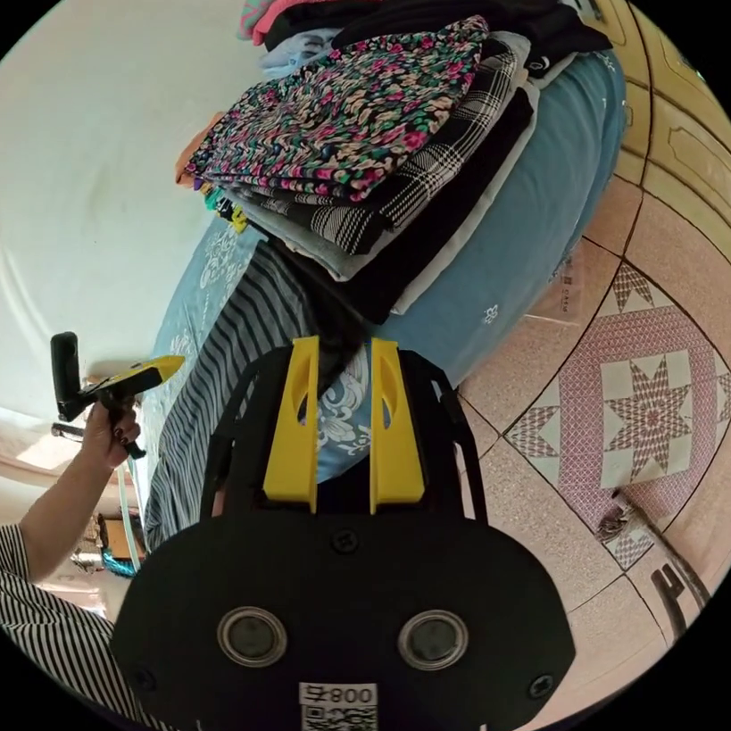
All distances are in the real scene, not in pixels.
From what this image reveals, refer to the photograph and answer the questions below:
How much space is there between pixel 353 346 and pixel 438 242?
0.139m

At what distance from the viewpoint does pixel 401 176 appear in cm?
13.4

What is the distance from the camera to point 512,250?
24.6 centimetres

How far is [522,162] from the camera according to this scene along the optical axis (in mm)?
195

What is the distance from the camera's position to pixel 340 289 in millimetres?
213

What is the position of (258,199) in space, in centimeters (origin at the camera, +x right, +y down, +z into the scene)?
(-11.0, -17.3, 20.9)

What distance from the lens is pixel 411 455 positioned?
0.233ft

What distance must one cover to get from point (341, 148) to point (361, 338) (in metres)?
0.183

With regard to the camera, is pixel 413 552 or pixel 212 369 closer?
pixel 413 552

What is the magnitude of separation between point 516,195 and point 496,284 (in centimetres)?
10.8

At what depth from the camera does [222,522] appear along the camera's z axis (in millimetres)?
46

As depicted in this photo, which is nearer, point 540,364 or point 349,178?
point 349,178

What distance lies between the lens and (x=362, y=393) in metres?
0.287

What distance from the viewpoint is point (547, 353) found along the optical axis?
0.648 meters

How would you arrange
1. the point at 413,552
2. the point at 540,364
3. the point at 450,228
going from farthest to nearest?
1. the point at 540,364
2. the point at 450,228
3. the point at 413,552

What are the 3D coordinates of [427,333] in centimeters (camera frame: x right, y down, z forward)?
(6.7, -3.4, 26.5)

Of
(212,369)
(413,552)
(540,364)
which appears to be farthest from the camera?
(540,364)

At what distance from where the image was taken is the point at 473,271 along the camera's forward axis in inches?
9.63

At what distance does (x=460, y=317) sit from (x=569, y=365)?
607 millimetres

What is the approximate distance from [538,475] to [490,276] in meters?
0.662

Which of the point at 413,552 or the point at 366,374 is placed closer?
the point at 413,552

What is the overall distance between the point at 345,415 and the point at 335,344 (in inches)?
3.78

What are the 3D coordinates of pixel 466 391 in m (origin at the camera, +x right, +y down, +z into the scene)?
(0.325, 0.086, 0.771)
